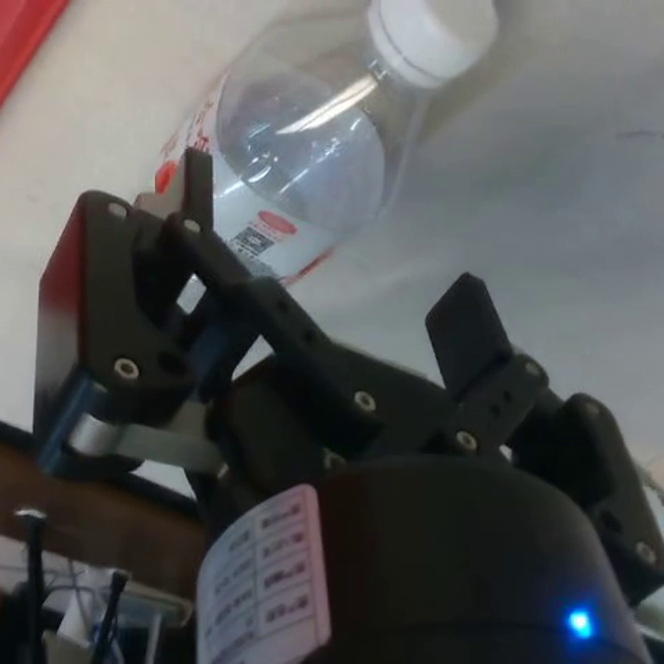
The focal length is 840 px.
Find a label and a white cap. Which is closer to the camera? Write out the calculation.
Label: pixel (278, 245), depth ≈ 28.1 cm
White cap: pixel (429, 40), depth ≈ 21.7 cm
Comparison: 21.7 < 28.1
Answer: white cap
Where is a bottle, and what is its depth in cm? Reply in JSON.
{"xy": [310, 123], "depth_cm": 24.6}
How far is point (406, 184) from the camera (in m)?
0.329
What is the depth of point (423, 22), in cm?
21.4
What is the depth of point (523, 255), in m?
0.352
